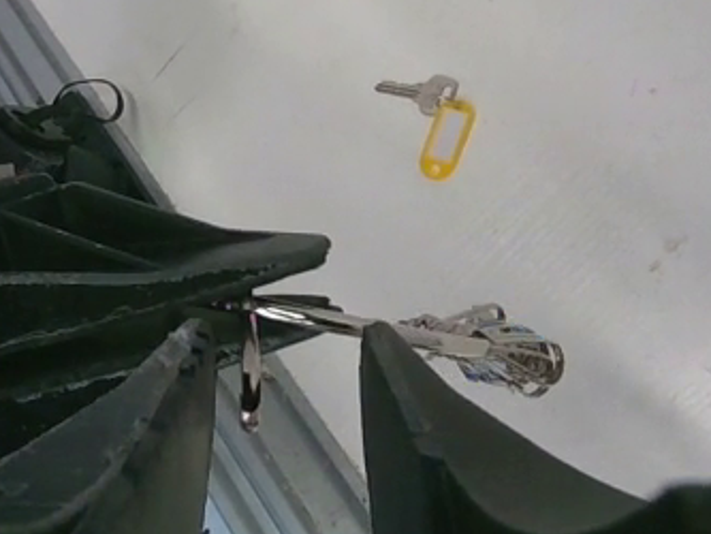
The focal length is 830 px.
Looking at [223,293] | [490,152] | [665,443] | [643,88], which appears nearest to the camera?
[223,293]

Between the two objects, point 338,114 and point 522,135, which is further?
point 338,114

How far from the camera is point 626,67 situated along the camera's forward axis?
443 mm

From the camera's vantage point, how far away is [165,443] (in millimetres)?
93

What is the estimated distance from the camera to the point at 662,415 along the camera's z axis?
40.2cm

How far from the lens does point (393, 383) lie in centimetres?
11.0

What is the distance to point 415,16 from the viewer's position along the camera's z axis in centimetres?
50.9

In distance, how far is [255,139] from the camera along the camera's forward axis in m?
0.547

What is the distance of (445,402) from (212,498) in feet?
1.420

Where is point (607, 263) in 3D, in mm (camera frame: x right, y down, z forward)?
(126, -2, 428)

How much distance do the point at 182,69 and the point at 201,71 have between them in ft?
0.062

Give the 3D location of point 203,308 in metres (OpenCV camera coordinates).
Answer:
(-0.031, 0.008, 0.170)

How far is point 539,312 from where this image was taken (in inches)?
17.26

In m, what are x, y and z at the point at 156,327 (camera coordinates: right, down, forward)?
(-0.041, 0.012, 0.168)

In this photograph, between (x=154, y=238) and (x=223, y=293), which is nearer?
(x=223, y=293)

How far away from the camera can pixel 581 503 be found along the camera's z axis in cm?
7.2

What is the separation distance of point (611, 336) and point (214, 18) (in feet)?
1.157

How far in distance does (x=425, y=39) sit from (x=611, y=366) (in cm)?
22.1

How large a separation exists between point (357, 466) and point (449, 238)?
13.7 centimetres

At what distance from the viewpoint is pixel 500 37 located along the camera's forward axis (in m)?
0.480

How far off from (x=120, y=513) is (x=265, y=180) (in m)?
0.475

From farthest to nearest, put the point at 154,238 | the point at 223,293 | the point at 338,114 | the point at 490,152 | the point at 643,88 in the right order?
1. the point at 338,114
2. the point at 490,152
3. the point at 643,88
4. the point at 154,238
5. the point at 223,293

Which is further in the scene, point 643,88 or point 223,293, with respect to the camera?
point 643,88
